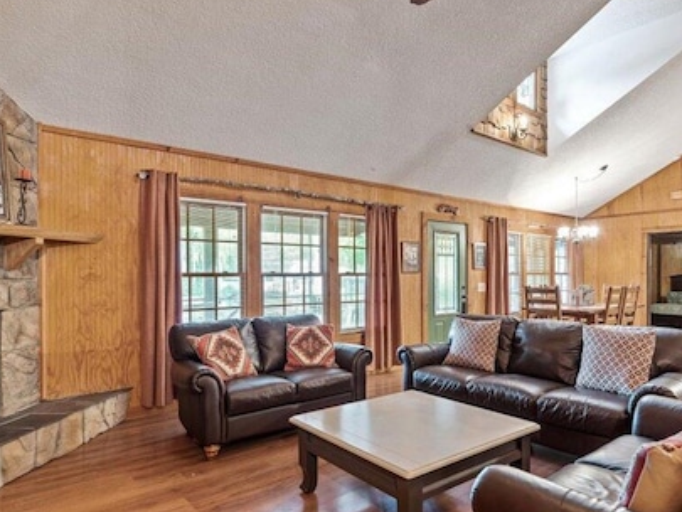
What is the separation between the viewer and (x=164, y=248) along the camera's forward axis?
4.24 meters

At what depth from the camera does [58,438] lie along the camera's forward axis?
3.19 m

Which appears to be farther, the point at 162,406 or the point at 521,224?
the point at 521,224

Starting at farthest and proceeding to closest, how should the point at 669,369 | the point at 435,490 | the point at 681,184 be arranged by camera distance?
the point at 681,184 > the point at 669,369 > the point at 435,490

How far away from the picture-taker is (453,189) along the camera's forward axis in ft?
21.5

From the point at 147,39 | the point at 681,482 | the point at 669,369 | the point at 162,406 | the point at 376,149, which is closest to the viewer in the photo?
the point at 681,482

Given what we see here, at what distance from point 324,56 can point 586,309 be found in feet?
13.8

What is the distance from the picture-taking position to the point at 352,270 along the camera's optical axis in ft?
19.0

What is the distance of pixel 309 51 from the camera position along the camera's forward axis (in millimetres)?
3868

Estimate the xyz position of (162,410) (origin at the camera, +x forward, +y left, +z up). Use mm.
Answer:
(4167, 1630, -1425)

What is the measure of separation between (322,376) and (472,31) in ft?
10.6

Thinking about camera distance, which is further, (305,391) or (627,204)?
(627,204)

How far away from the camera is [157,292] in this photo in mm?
4183

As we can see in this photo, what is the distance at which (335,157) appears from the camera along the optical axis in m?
5.18

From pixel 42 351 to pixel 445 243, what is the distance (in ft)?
16.6

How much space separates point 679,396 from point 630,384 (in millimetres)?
314

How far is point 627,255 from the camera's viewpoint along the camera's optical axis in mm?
8335

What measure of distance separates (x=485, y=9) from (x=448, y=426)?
332 centimetres

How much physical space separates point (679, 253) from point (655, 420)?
8569 mm

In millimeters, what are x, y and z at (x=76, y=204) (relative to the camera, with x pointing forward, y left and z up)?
(4034, 2261, 428)

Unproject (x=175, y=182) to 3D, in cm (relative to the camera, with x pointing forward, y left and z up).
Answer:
(436, 153, 67)

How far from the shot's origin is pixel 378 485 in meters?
2.10

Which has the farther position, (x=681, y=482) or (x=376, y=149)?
(x=376, y=149)
